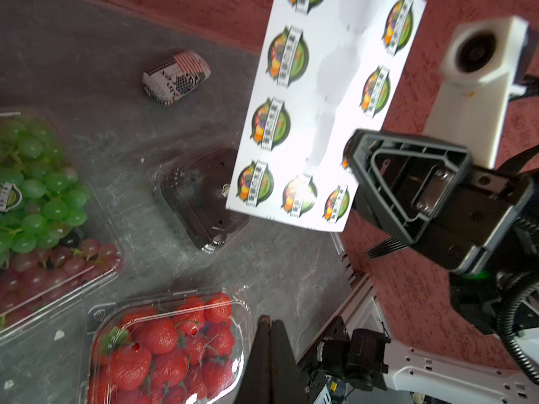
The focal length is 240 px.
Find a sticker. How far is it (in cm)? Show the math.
Location: (271, 124)
Endpoints: (253, 139), (286, 111)
Size in pixels = √((286 - 253)² + (139 - 111)²) = 43 px
Real size ≈ 2.0 cm
Distance = focal length × real size / size in pixels = 240 × 2.0 / 43 = 11.2 cm
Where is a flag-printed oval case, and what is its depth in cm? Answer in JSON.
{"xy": [174, 77], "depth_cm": 43.2}
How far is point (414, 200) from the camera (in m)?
0.15
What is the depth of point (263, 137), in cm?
11.6
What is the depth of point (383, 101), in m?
0.12
